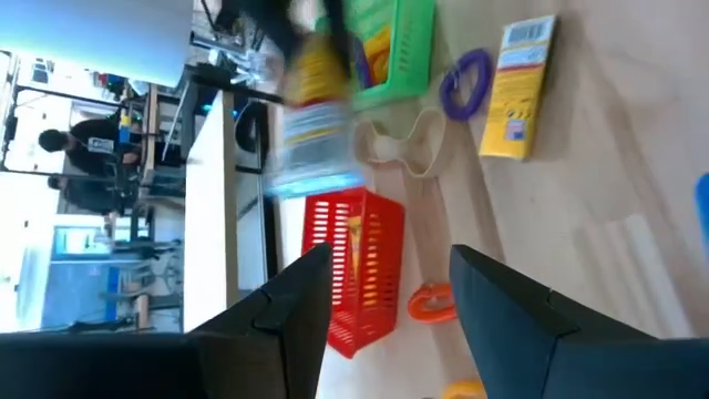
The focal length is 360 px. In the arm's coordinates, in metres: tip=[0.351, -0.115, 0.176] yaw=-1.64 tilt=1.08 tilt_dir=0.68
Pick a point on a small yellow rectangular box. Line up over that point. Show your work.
Small yellow rectangular box: pixel (511, 126)
Going straight down, the gripper lands at: (603, 295)
Error right in the image ≈ -0.024 m
Error up in the image ≈ 0.113 m
Image right, in the arm's axes = (cos(yaw), sin(yaw)) = (cos(-1.64), sin(-1.64)) = (-0.069, -0.998)
Image up, in the arm's axes = (-sin(yaw), cos(yaw)) = (0.998, -0.069)
Move = error right × image right + error up × image up = -0.024 × (-0.069, -0.998) + 0.113 × (0.998, -0.069) = (0.114, 0.016) m
Target = tip + move = (0.351, -0.115) + (0.114, 0.016) = (0.465, -0.099) m
Length of the move = √(0.114² + 0.016²) = 0.115 m
Lined up to begin with (within 0.02 m)? 0.115 ≥ 0.02, so no
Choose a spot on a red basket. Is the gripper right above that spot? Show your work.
Red basket: pixel (366, 280)
Going straight down, the gripper lands at: (603, 295)
Error right in the image ≈ -0.170 m
Error up in the image ≈ 0.024 m
Image right, in the arm's axes = (cos(yaw), sin(yaw)) = (cos(-1.64), sin(-1.64)) = (-0.069, -0.998)
Image up, in the arm's axes = (-sin(yaw), cos(yaw)) = (0.998, -0.069)
Move = error right × image right + error up × image up = -0.170 × (-0.069, -0.998) + 0.024 × (0.998, -0.069) = (0.036, 0.168) m
Target = tip + move = (0.351, -0.115) + (0.036, 0.168) = (0.387, 0.053) m
Length of the move = √(0.036² + 0.168²) = 0.172 m
Lined up (within 0.02 m)? 0.172 ≥ 0.02, so no
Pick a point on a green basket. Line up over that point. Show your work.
Green basket: pixel (407, 82)
Going straight down, the gripper lands at: (603, 295)
Error right in the image ≈ -0.097 m
Error up in the image ≈ 0.187 m
Image right, in the arm's axes = (cos(yaw), sin(yaw)) = (cos(-1.64), sin(-1.64)) = (-0.069, -0.998)
Image up, in the arm's axes = (-sin(yaw), cos(yaw)) = (0.998, -0.069)
Move = error right × image right + error up × image up = -0.097 × (-0.069, -0.998) + 0.187 × (0.998, -0.069) = (0.193, 0.084) m
Target = tip + move = (0.351, -0.115) + (0.193, 0.084) = (0.544, -0.031) m
Length of the move = √(0.193² + 0.084²) = 0.210 m
Lined up to begin with (within 0.02 m)? 0.210 ≥ 0.02, so no
